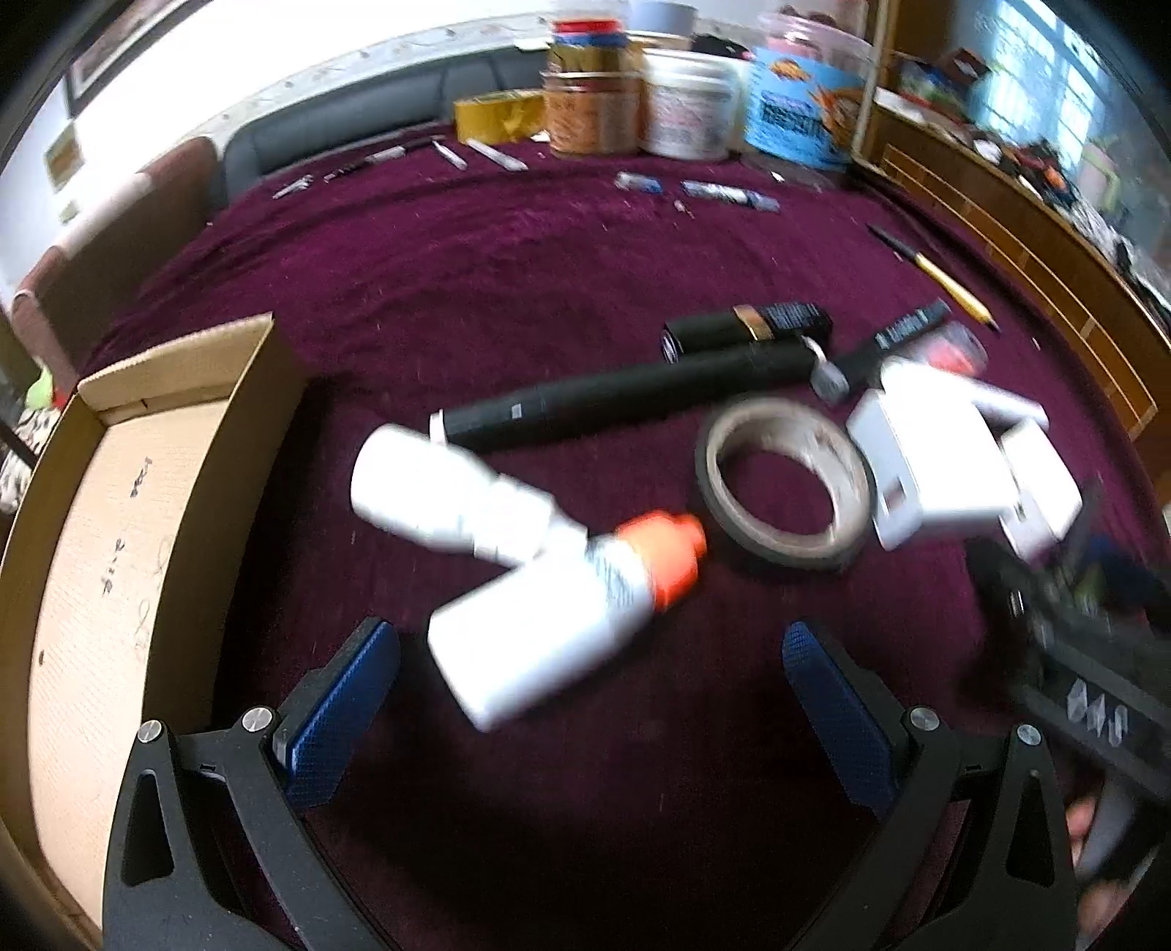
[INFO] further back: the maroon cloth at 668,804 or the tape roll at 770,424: the tape roll
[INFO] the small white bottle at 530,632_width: 3 centimetres
